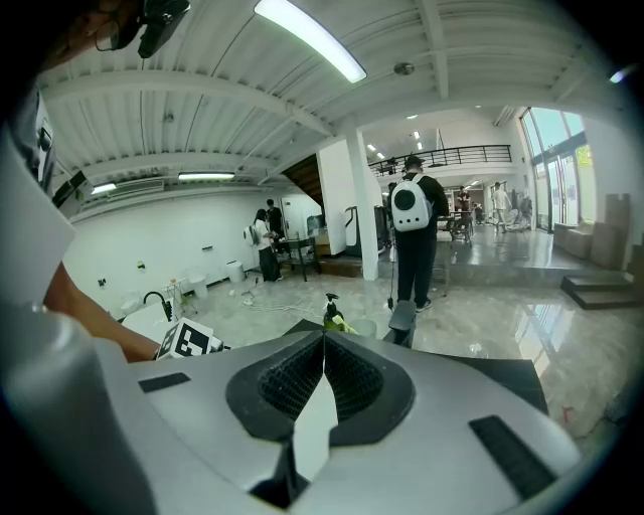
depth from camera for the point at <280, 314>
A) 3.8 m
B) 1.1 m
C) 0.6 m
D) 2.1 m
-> D) 2.1 m
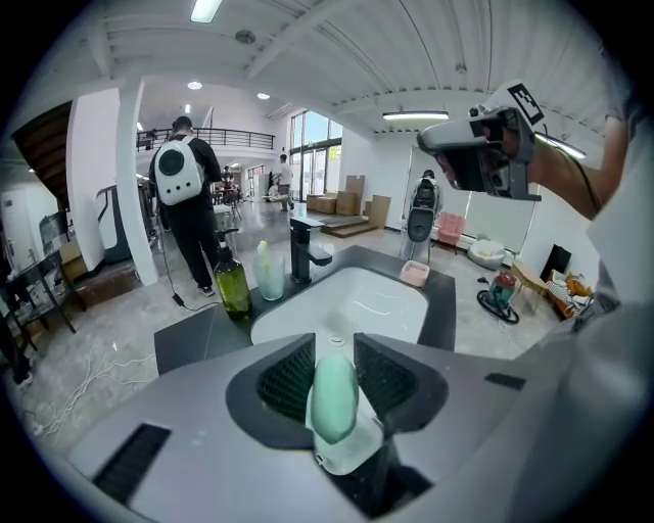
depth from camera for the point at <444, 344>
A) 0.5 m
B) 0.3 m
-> B) 0.3 m
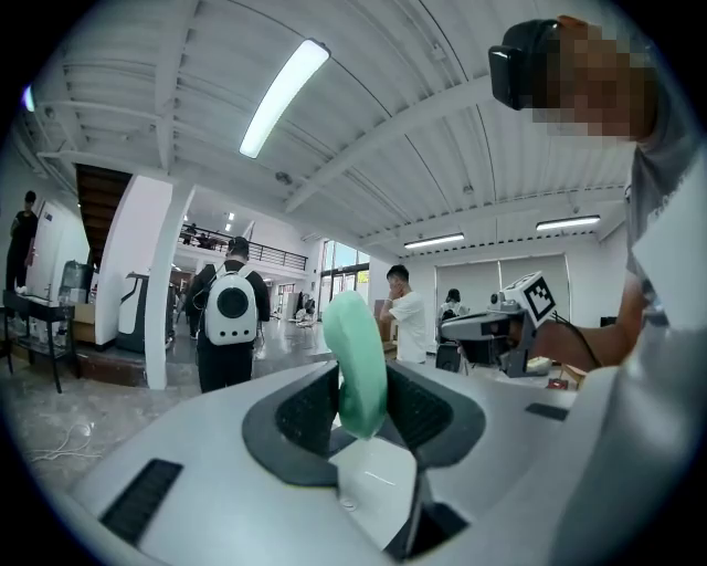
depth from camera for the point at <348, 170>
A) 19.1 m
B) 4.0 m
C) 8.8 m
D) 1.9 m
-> D) 1.9 m
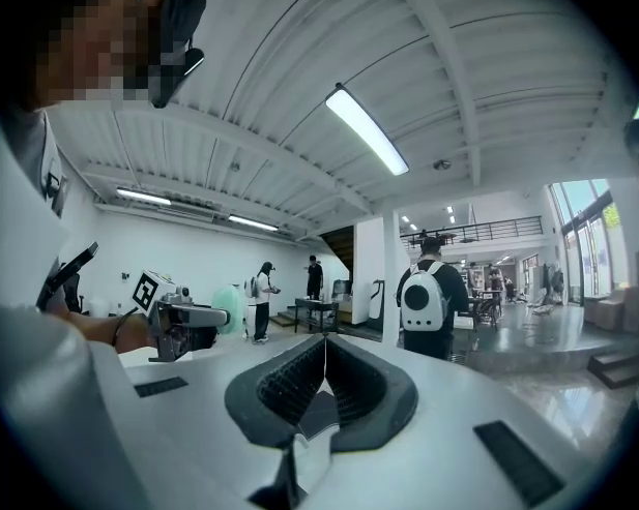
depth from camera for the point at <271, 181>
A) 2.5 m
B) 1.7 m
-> A) 2.5 m
